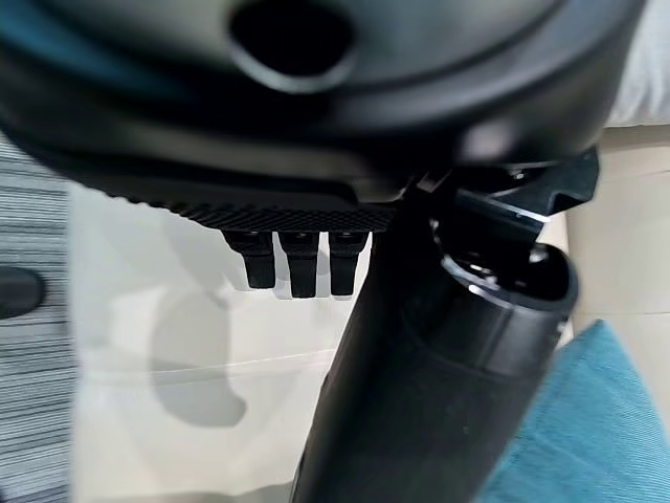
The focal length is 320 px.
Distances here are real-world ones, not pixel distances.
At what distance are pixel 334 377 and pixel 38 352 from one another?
71.2 cm

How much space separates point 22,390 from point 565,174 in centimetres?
79.7

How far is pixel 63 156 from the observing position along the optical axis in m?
0.050

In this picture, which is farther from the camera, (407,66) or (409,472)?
(409,472)

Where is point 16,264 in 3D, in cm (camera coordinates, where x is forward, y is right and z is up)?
(52.1, -55.5, -0.2)

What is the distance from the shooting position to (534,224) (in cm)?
6.5

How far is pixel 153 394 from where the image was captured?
211mm

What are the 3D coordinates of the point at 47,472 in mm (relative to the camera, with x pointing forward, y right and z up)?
(543, -531, -366)

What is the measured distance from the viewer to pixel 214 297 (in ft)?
0.689

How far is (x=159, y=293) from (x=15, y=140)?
0.594 feet

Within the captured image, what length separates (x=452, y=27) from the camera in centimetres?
4.3

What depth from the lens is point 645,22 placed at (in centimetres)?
32.5

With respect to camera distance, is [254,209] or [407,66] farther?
[254,209]

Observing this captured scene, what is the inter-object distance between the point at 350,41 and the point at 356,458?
0.268 ft

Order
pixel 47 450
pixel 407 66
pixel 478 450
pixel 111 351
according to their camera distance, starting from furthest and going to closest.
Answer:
1. pixel 47 450
2. pixel 111 351
3. pixel 478 450
4. pixel 407 66

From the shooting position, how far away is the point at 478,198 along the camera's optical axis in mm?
62

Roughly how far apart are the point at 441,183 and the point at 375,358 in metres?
0.039

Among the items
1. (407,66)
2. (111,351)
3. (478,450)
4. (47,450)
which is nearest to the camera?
(407,66)

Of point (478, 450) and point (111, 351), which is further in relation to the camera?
point (111, 351)

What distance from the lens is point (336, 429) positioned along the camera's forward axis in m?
0.078

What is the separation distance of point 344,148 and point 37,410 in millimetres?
780

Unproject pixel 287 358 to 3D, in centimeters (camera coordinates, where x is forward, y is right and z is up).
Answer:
(22.4, -4.4, -6.7)

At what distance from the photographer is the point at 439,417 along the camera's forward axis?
0.212ft
